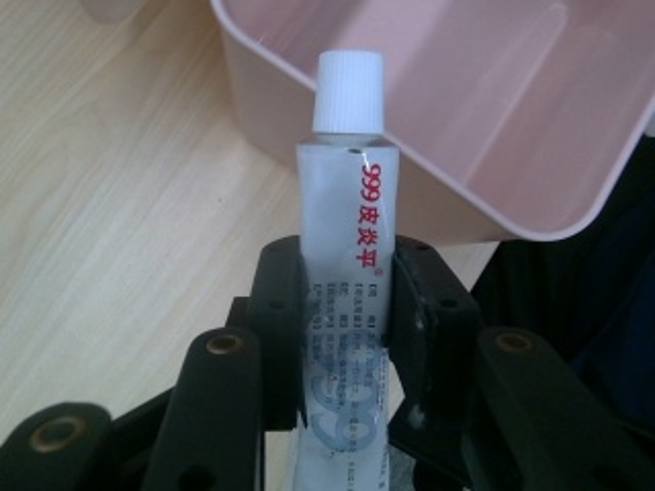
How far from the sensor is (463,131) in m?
0.29

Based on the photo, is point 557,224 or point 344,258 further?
point 557,224

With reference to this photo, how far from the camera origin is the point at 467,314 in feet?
0.24

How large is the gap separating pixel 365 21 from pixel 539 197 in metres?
0.16

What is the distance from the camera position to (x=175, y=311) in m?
0.26

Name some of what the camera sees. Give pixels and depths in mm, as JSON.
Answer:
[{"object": "tube", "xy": [351, 217], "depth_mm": 87}]

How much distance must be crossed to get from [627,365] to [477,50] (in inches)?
9.80

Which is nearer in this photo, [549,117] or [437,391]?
[437,391]

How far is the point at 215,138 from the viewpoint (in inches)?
10.38

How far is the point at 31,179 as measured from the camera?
242mm

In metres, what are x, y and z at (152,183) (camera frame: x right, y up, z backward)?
(-0.103, 0.037, -0.256)

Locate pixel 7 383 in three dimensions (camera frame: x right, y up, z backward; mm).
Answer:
(-178, -77, -236)

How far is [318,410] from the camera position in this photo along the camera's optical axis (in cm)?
9.7

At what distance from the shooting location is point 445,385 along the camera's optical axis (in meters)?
0.08

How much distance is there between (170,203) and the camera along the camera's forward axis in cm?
25.7

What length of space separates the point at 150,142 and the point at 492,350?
0.24 meters

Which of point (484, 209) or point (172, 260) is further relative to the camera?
point (172, 260)

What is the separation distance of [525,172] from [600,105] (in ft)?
0.16
